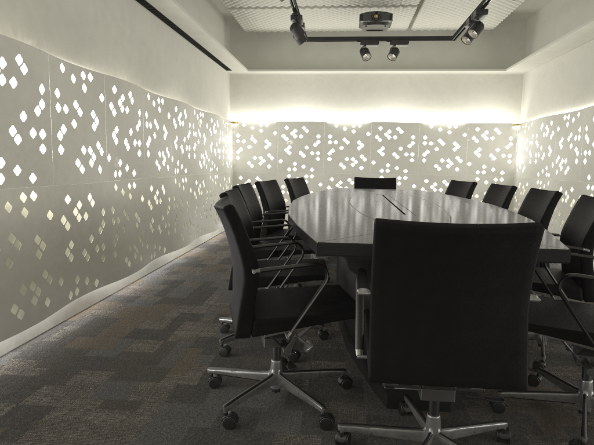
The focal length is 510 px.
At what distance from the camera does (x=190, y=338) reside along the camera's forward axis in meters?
2.60

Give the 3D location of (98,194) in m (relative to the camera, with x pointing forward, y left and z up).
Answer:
(3.07, 1.18, 0.16)

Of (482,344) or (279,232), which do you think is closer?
(482,344)

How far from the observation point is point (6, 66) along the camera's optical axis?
2.20 metres

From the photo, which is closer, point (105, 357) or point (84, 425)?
point (84, 425)

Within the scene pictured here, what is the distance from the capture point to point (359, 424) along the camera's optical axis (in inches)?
63.0

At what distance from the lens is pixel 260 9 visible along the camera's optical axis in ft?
17.8

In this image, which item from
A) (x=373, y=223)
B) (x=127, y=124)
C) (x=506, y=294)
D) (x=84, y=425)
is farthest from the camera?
(x=127, y=124)

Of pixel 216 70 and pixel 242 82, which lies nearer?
pixel 216 70

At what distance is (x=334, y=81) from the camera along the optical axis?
6.62m

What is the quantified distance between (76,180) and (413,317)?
214 cm

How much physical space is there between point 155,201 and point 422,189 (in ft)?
12.5

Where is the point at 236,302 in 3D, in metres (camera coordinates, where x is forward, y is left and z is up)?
(1.76, 0.21, -0.28)

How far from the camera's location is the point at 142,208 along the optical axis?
3.78 m

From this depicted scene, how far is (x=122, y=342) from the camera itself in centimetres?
254

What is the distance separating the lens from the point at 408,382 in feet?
4.48

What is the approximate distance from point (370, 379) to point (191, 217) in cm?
382

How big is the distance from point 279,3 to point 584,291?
417cm

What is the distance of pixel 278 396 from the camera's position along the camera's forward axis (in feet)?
6.47

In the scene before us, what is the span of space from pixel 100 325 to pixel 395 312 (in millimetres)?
1959

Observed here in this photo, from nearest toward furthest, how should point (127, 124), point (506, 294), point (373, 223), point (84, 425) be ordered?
1. point (506, 294)
2. point (84, 425)
3. point (373, 223)
4. point (127, 124)

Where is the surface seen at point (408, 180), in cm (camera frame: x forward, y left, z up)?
(655, -141, 54)

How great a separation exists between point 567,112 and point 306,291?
426cm
